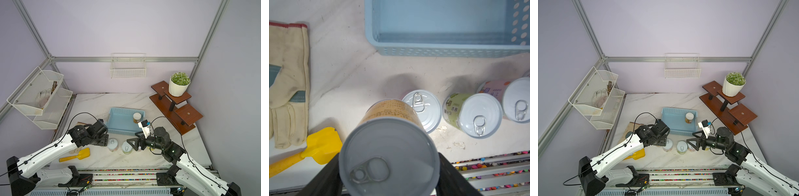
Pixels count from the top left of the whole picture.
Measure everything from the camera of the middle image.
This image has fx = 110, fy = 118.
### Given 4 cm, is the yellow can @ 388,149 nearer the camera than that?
No

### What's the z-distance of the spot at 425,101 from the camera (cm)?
19.4 cm

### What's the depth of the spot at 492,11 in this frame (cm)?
25.0 cm

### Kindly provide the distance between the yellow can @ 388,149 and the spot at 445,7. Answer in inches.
11.3 in

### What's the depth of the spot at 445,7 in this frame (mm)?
240 mm

